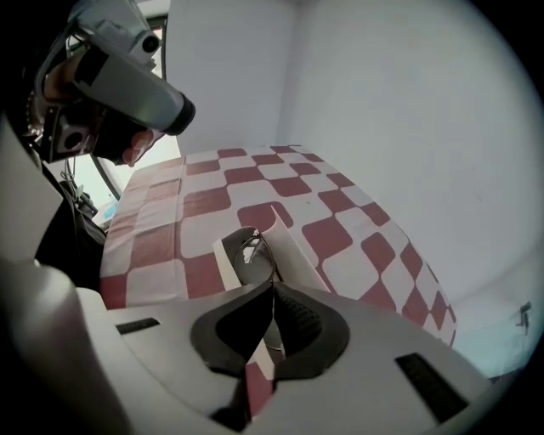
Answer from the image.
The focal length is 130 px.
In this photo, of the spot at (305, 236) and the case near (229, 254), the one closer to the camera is the case near (229, 254).
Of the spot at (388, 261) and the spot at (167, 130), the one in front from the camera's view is the spot at (167, 130).
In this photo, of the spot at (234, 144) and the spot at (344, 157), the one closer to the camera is the spot at (344, 157).
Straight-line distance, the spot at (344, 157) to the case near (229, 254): 965 mm.
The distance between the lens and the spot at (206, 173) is 273 mm.
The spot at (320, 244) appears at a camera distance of 191 mm.
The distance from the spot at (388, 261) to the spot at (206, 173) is 425 mm.
